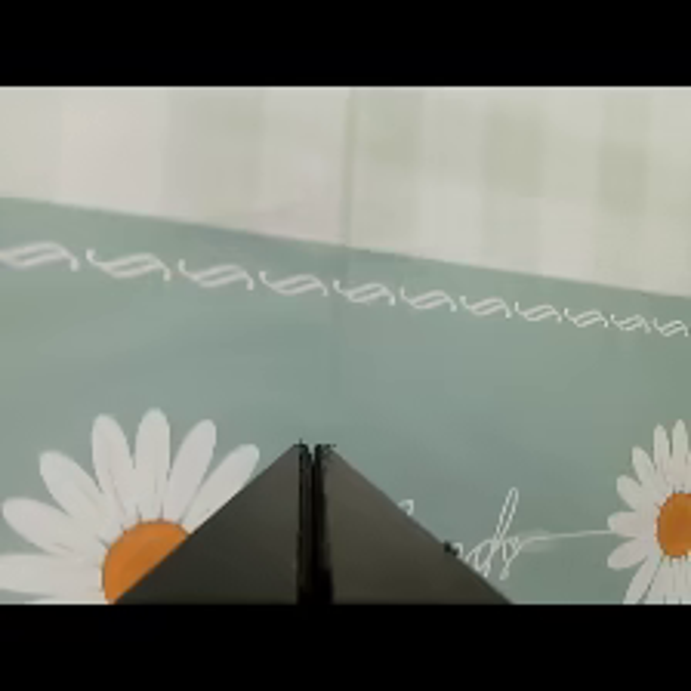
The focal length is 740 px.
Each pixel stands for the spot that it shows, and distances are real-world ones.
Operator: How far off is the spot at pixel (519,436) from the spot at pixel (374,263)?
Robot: 0.121 m
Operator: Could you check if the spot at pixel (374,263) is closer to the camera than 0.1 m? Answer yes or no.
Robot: no
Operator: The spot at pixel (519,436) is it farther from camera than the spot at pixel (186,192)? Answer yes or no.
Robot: yes
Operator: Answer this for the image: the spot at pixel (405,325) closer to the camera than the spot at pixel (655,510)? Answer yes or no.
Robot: yes
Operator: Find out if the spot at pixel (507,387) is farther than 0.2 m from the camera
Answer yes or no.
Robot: yes
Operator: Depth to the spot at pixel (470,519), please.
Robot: 0.364 m
